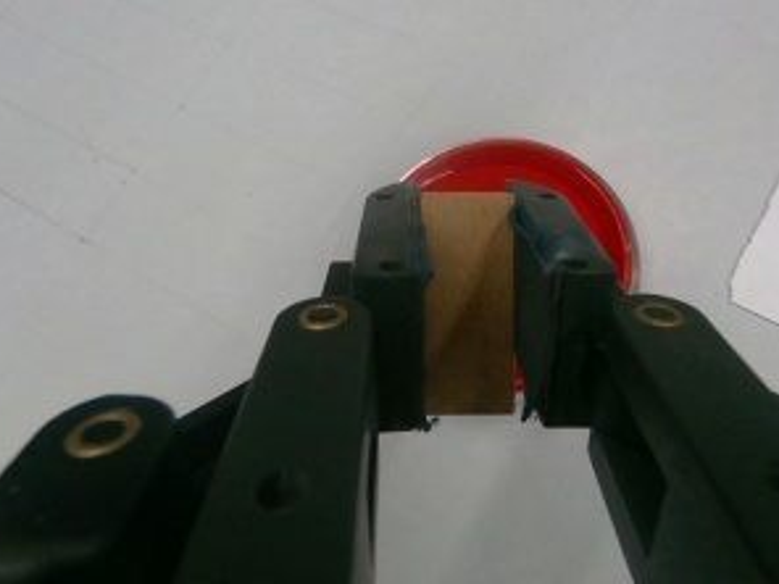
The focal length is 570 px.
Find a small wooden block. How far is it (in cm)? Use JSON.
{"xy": [469, 301], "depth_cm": 9.8}
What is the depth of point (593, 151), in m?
0.183
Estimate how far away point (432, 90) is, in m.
0.198
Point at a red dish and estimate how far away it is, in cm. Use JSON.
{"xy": [590, 201], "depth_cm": 16.5}
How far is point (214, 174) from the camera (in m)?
0.200
